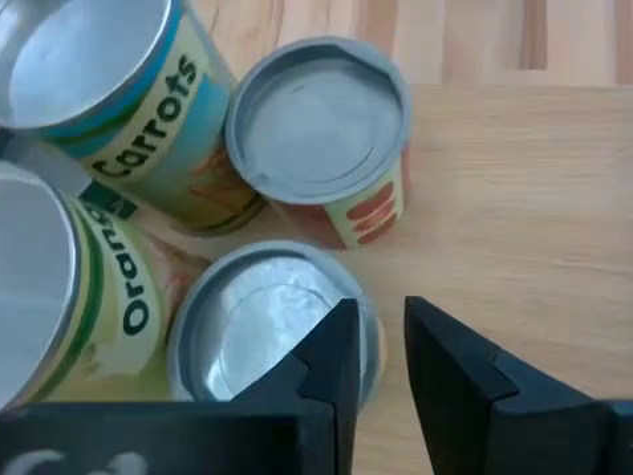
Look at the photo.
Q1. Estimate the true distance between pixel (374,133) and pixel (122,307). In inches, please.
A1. That's roughly 3.6 in.

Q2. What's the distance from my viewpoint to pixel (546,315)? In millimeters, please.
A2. Somewhere near 171 mm.

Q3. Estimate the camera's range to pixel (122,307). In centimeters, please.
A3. Roughly 11.4 cm.

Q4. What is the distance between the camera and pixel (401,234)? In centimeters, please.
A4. It's 19.1 cm away.

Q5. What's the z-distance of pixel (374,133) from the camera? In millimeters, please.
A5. 140 mm or so.

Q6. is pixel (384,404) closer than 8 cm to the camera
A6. No

